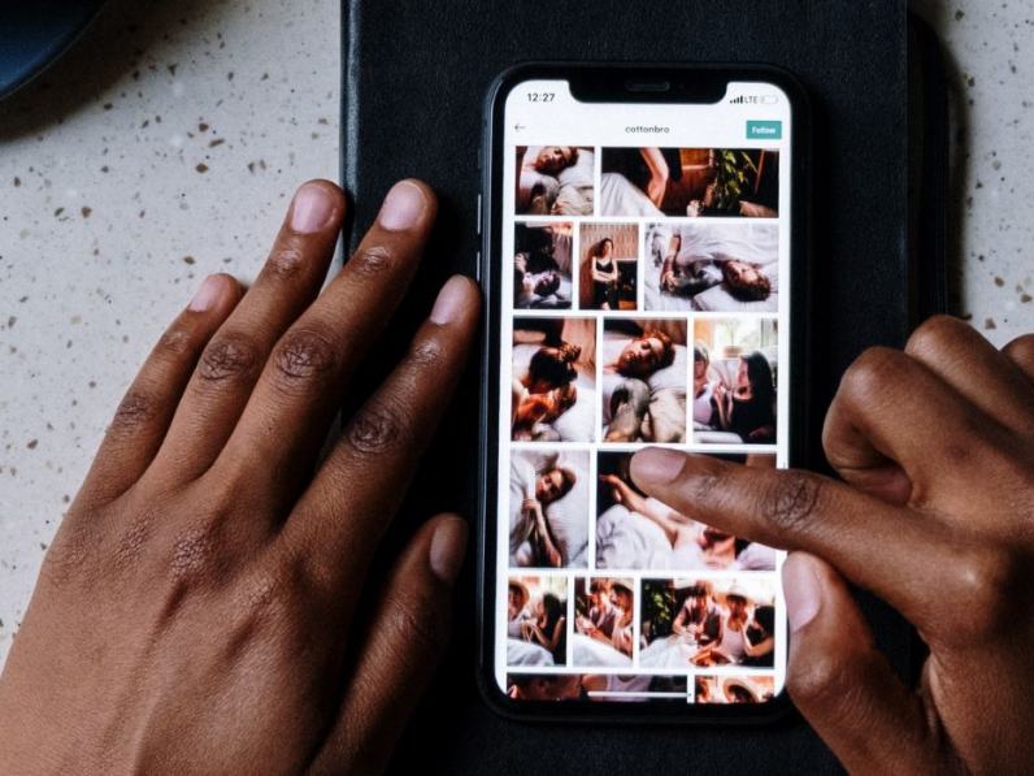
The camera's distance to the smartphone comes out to 365 millimetres.
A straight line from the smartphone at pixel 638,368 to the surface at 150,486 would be 107 millimetres long.
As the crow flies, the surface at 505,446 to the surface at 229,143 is 97 millimetres.
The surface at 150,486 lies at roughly 355 millimetres from the camera.
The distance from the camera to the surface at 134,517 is 353 millimetres.
